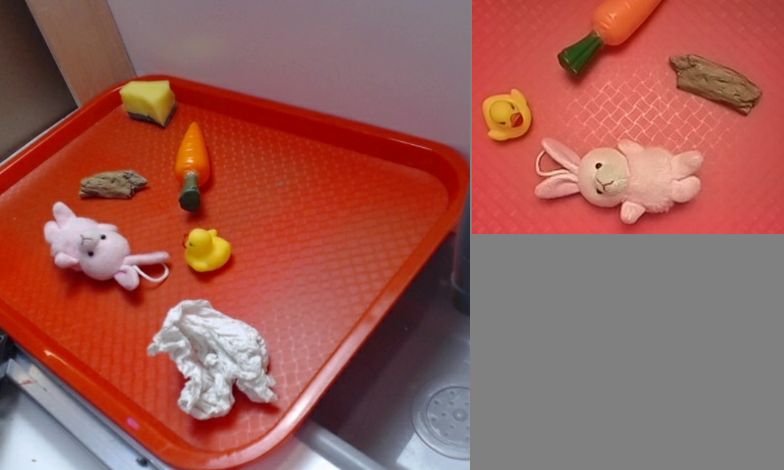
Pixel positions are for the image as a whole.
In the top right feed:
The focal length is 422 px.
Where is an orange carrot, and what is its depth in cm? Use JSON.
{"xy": [629, 9], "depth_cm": 28.2}
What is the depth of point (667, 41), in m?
0.302
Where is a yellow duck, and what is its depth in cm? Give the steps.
Pixel: (505, 113)
Edges: (500, 94), (514, 139)
Apparent size = √((514 − 500)² + (139 − 94)²) = 47 px
Physical size ≈ 3.2 cm
Depth = focal length × physical size / apparent size = 422 × 3.2 / 47 = 28.7 cm
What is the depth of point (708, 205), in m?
0.290
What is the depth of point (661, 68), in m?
0.300
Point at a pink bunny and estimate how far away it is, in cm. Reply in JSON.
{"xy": [624, 178], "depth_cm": 25.9}
